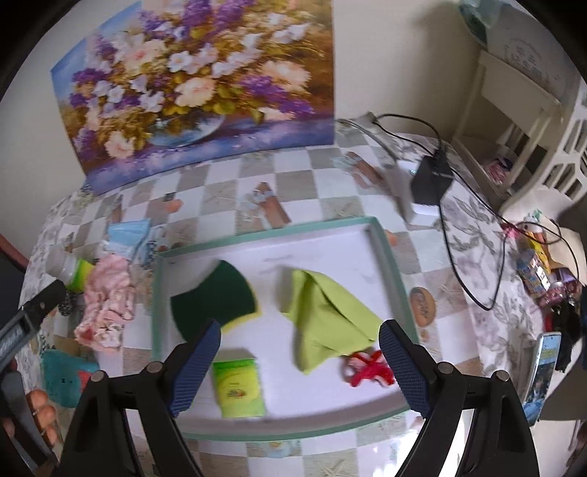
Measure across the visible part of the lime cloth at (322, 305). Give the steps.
True size ~ 10.0 cm
Endpoints: (307, 270), (344, 355)
Size in pixels = sqrt((344 - 307)**2 + (355 - 270)**2) = 93 px
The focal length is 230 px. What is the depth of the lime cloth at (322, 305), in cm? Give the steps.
Depth = focal length * true size / size in pixels = 230 * 10.0 / 93 = 24.7 cm
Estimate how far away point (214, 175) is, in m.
0.37
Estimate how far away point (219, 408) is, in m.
0.19
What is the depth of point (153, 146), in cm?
34.5
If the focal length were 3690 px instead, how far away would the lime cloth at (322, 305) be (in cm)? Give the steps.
Depth = focal length * true size / size in pixels = 3690 * 10.0 / 93 = 396.8 cm
